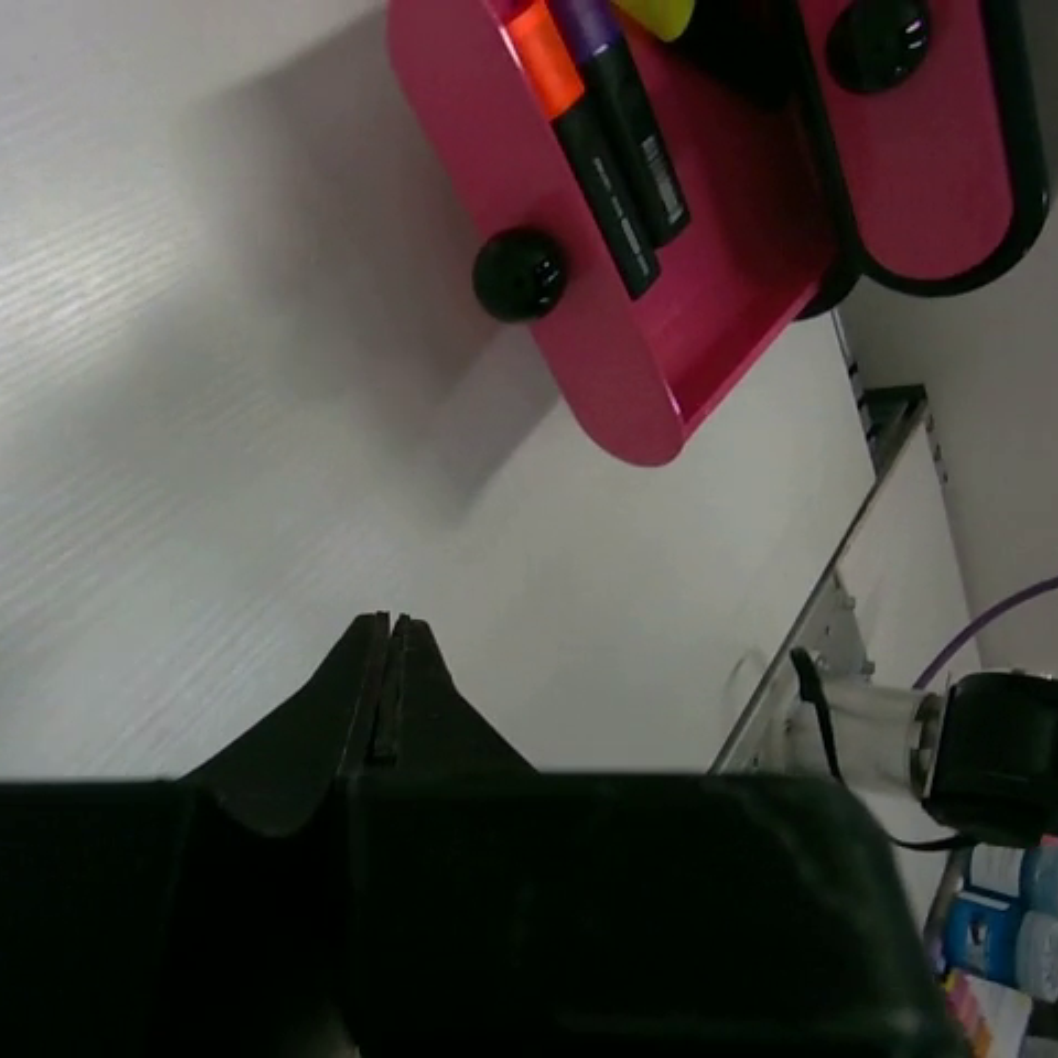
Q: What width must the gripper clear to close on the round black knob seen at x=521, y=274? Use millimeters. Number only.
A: 29
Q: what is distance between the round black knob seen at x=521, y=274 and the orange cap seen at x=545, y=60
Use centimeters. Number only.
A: 7.5
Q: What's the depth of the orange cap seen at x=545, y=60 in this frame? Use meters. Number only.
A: 0.280
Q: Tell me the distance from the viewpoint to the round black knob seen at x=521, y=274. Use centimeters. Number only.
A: 26.9
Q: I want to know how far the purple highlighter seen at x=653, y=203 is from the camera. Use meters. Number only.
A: 0.319
